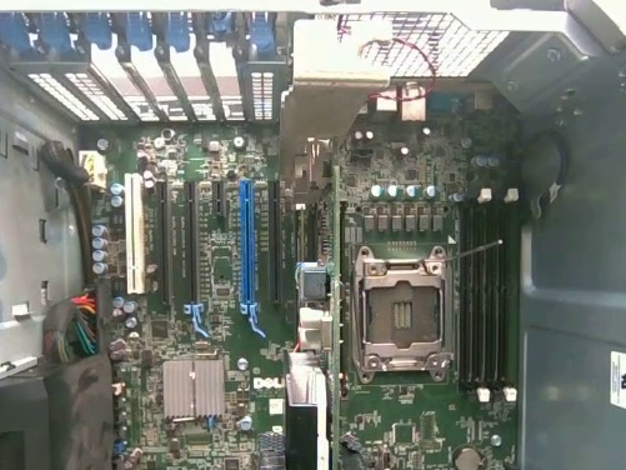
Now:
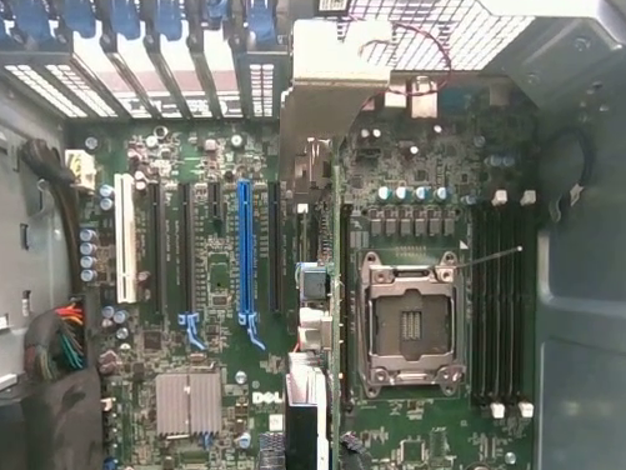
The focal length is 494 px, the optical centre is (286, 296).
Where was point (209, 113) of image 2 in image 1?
[213, 116]
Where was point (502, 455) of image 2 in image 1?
[489, 437]
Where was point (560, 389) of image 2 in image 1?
[541, 374]
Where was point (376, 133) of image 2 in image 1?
[369, 134]
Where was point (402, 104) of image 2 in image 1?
[393, 108]
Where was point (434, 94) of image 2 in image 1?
[422, 99]
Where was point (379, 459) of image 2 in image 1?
[372, 441]
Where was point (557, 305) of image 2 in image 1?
[539, 296]
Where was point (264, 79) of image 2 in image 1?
[264, 86]
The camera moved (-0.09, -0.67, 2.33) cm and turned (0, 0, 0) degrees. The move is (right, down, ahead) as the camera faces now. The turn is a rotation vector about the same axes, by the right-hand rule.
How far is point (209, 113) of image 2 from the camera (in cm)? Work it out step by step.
In image 1: (213, 116)
Lens distortion: small
Corrected for the turn = (213, 116) rotated by (0, 0, 0) degrees = (213, 116)
Shift in x = 213 - 209 = 4 px, too small to triangulate
Depth by eye ~ 32.8 cm
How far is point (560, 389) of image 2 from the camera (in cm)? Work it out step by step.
In image 1: (541, 374)
Lens distortion: small
Corrected for the turn = (541, 374) rotated by (0, 0, 0) degrees = (541, 374)
Shift in x = 541 - 560 = -19 px
Pixels from centre = 541 - 286 = 255 px
Depth = (focal length * move right - pixels from centre * move ahead) / shift = (494 * (-0.09) - 255 * 2.33) / (-19) = (-44.46 - 594.15) / (-19) = -638.61 / (-19) = 33.6 cm
